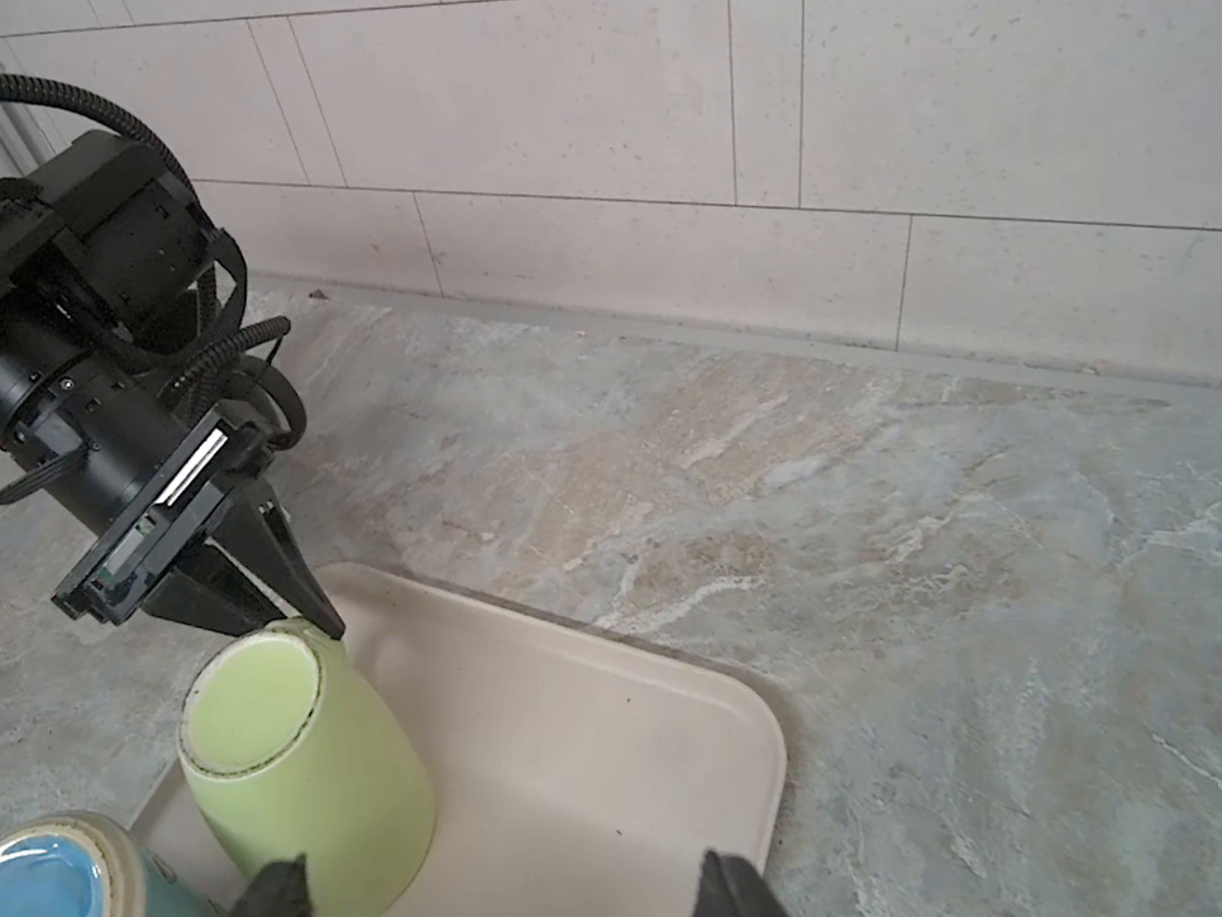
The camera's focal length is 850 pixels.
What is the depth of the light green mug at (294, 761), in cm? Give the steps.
Physical size ~ 12.1 cm
Opposite edges: (217, 656), (395, 899)
Size in pixels = sqrt((395 - 217)**2 + (899 - 656)**2) = 301 px
Distance = focal length * physical size / size in pixels = 850 * 12.1 / 301 = 34.2 cm
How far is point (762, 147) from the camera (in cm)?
48.5
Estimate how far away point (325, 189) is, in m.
0.664
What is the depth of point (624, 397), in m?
0.541
